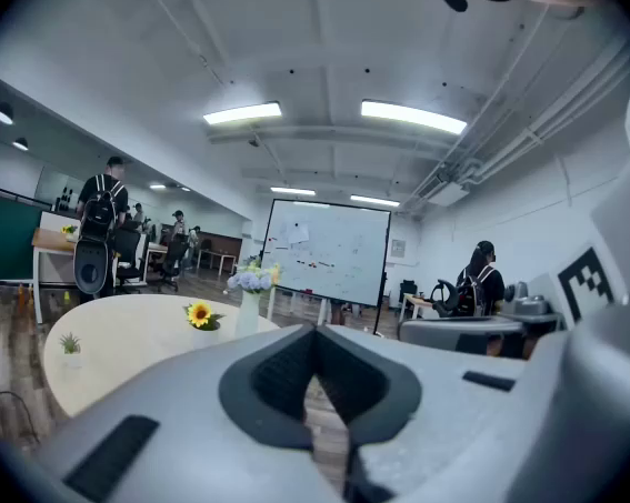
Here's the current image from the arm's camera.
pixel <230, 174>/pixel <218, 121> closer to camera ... Pixel <218, 121>.
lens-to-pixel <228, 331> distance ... 2.3 ft.
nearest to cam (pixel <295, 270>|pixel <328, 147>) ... Pixel <295, 270>.
